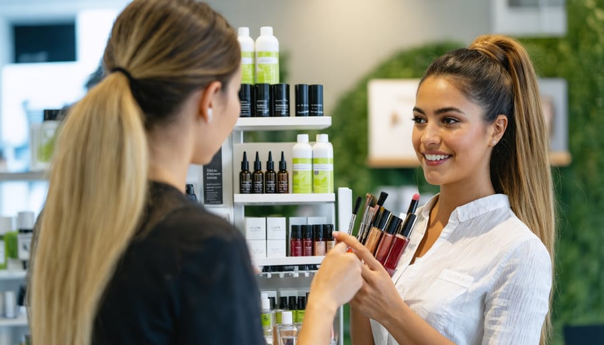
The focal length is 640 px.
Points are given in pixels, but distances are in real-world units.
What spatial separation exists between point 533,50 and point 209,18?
11.1 feet

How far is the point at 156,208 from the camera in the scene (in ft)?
2.37

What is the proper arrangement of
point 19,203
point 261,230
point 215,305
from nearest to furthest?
point 215,305 < point 261,230 < point 19,203

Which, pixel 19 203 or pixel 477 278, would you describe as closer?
pixel 477 278

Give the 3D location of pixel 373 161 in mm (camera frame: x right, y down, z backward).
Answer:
(415, -64, -3732)

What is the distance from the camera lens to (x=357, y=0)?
3.79m

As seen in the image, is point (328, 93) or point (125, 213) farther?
point (328, 93)

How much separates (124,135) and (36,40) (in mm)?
3193

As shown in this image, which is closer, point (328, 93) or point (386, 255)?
point (386, 255)

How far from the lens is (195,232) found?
0.69 metres

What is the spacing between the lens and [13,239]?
2.29 metres

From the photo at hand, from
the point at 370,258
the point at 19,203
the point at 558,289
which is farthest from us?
the point at 558,289

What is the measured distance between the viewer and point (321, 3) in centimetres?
379

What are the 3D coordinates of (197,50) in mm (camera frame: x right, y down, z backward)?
(-122, -143, -753)

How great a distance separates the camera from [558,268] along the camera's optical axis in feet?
12.1

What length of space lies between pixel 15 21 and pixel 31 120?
164 centimetres

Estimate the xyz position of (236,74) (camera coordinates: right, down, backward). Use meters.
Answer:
(-0.08, -0.12, -0.82)

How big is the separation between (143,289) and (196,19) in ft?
1.04

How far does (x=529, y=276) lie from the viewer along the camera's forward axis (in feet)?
4.10

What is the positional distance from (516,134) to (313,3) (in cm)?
258

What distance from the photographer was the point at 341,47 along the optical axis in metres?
3.77

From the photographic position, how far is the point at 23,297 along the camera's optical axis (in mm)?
2287

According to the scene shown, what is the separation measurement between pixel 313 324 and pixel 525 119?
0.71m
